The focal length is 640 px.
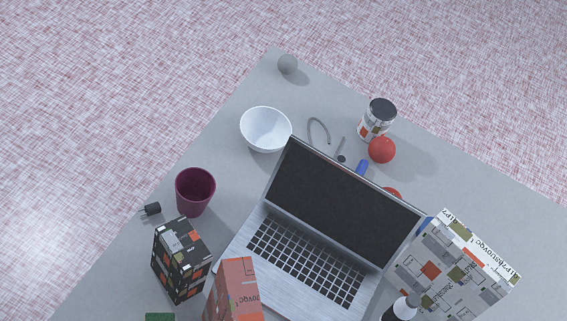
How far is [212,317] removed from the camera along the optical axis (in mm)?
1223

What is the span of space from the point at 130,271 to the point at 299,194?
15.97 inches

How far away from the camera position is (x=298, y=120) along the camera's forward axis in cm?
168.4

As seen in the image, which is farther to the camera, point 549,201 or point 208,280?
point 549,201

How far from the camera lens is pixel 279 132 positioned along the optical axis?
1628 mm

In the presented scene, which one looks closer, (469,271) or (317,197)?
(469,271)

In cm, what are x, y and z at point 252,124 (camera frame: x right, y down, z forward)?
(-7.9, -9.2, 162.4)

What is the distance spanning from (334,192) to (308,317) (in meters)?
0.277

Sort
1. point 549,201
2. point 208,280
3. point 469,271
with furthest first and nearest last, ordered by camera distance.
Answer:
1. point 549,201
2. point 208,280
3. point 469,271

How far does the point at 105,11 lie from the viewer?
8.439 feet

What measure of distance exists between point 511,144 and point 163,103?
1.438 meters

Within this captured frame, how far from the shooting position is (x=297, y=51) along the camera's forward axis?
2.689m

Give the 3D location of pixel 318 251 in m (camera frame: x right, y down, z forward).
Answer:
(0.080, 0.208, 1.468)

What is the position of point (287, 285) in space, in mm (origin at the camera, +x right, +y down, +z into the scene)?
(8, 275, 1403)

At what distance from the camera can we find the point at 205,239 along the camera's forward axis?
1434 mm

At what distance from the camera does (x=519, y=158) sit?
8.659 feet

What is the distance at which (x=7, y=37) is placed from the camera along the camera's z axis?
238.9 centimetres

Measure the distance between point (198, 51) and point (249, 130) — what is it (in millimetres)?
1048

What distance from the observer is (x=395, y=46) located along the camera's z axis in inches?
111.99

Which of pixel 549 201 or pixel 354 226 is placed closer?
pixel 354 226

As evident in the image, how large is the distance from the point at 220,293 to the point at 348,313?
15.00 inches

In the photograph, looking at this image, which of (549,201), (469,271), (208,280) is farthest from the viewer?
(549,201)

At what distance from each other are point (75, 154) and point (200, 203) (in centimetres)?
96.9
